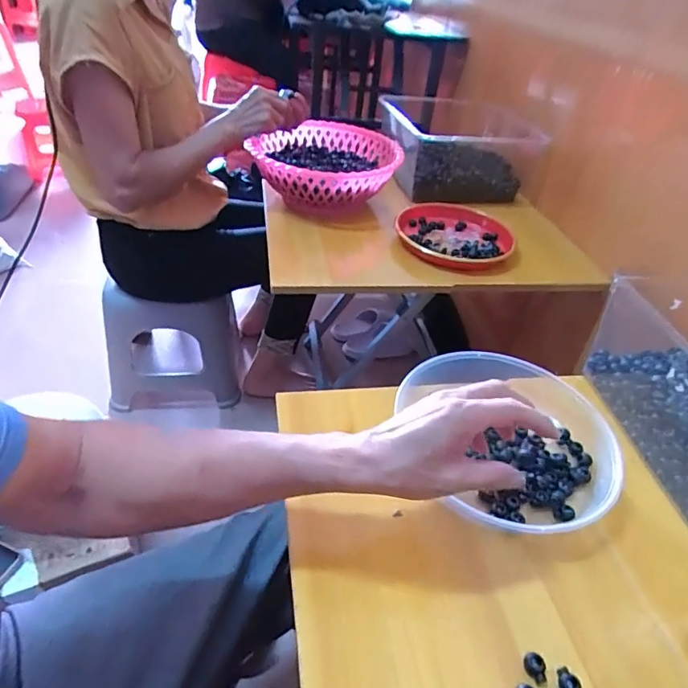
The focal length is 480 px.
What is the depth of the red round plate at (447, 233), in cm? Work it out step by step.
Edge pixels: (395, 230), (514, 244)
Real size: about 22.7 cm
Apparent size = sqrt((514 - 395)^2 + (244 - 230)^2) = 120 px
Depth = focal length * real size / apparent size = 480 * 22.7 / 120 = 90.8 cm
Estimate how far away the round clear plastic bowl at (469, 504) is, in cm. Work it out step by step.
Edge pixels: (393, 412), (599, 412)
Real size: about 22.0 cm
Apparent size = 599 - 393 = 206 px
Depth = focal length * real size / apparent size = 480 * 22.0 / 206 = 51.3 cm
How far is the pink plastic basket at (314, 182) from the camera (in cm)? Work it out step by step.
Edge pixels: (267, 183), (398, 143)
Real size: about 27.8 cm
Apparent size = sqrt((398 - 267)^2 + (183 - 143)^2) = 137 px
Depth = focal length * real size / apparent size = 480 * 27.8 / 137 = 97.4 cm
